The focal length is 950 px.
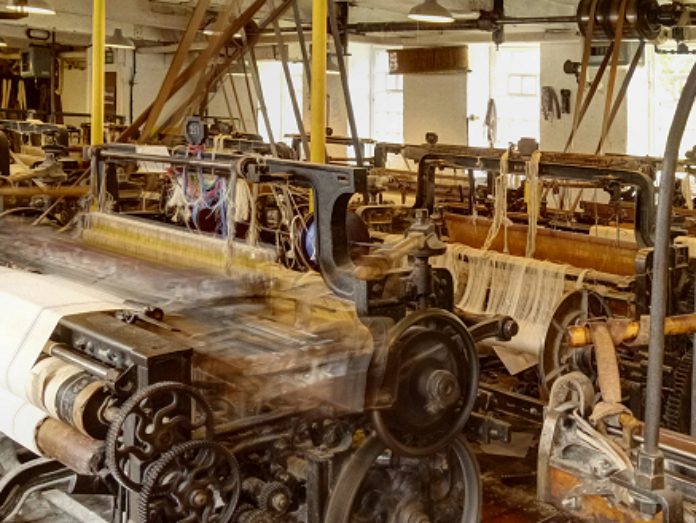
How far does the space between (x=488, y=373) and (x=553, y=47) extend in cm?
885

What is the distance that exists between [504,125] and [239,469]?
12807mm

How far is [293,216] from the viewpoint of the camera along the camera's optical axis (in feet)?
12.0

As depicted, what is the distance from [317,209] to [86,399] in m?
0.90

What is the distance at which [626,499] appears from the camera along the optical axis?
5.42ft

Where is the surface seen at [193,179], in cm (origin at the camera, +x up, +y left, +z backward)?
(37, 70, -432)

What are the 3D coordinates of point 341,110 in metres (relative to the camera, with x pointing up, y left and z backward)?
(2.58, 0.11, -16.36)

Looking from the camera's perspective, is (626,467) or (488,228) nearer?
(626,467)

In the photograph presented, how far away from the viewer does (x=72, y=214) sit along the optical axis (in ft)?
15.1

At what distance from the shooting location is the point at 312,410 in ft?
8.66

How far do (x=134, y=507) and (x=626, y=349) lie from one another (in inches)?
116

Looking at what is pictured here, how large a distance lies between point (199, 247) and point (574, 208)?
173 inches

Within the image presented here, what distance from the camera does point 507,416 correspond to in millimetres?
5158

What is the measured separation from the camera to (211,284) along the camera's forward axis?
10.3 feet

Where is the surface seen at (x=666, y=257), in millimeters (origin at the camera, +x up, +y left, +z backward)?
(6, -509, -1522)

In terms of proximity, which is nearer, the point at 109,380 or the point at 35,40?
the point at 109,380

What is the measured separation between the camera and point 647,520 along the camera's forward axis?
165 cm

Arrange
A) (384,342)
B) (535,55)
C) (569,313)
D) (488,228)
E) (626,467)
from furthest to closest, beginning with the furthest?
(535,55), (488,228), (569,313), (384,342), (626,467)

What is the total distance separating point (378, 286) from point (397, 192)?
5.70m

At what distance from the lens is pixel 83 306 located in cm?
261

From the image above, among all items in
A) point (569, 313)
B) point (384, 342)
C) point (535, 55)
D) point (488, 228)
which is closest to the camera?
point (384, 342)

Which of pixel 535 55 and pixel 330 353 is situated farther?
pixel 535 55

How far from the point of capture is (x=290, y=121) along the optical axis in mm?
18125
